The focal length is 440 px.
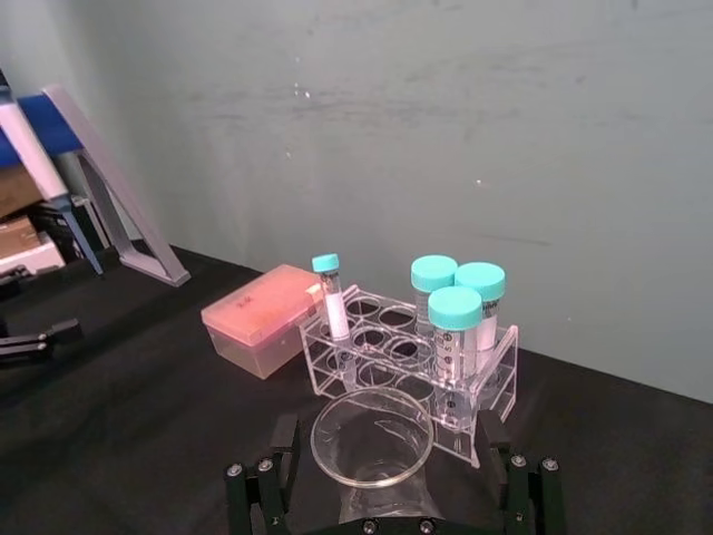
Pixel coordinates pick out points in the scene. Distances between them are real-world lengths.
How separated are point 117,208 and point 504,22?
1.338 metres

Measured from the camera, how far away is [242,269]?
64.1 cm

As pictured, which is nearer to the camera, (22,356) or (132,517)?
(132,517)

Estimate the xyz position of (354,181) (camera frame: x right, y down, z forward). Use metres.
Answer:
(-0.002, -0.163, 0.820)

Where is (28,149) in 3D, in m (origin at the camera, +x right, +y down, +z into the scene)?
(-0.368, -0.133, 0.488)

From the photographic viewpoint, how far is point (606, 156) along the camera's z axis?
549 mm

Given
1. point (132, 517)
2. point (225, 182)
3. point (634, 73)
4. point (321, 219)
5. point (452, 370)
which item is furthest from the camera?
point (225, 182)

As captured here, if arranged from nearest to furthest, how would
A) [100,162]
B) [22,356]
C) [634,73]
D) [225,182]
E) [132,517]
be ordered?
[132,517], [22,356], [634,73], [100,162], [225,182]

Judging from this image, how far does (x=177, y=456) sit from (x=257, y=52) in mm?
727

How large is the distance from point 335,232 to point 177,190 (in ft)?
1.928

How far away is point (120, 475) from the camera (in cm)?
35.1

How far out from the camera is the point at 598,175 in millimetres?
564

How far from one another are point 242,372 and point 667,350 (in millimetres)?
582

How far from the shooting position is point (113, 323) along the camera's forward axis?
0.555 m

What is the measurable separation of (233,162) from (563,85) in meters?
0.726

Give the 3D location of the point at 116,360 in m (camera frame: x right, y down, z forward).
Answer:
(-0.267, 0.103, 0.487)

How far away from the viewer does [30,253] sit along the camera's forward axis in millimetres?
1590

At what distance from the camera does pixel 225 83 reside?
91.4 centimetres

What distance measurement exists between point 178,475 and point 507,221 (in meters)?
0.549

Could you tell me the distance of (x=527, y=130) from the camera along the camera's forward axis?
0.592 meters

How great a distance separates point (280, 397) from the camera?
40.2cm

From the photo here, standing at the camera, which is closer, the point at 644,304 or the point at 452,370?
the point at 452,370
